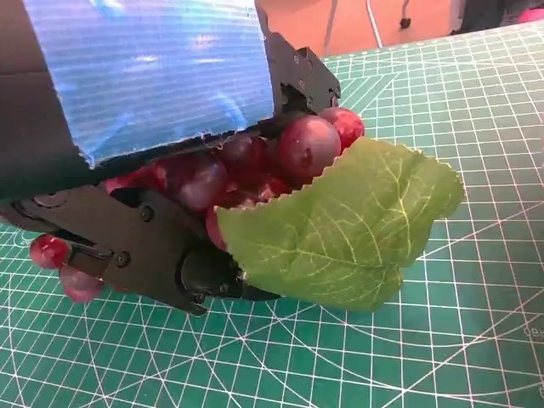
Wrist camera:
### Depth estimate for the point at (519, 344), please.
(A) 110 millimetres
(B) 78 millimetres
(A) 110 millimetres

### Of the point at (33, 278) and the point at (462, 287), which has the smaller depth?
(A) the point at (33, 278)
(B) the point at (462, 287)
(B) the point at (462, 287)

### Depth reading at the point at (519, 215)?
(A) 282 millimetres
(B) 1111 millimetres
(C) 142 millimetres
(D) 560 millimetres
(C) 142 millimetres

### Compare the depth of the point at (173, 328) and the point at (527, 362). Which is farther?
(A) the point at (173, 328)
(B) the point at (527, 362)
(A) the point at (173, 328)

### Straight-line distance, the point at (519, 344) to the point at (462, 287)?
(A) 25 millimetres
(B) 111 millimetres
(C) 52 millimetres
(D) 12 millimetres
(A) 25 millimetres

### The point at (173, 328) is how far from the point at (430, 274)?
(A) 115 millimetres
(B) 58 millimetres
(A) 115 millimetres

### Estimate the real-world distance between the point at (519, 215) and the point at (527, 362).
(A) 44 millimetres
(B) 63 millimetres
(B) 63 millimetres

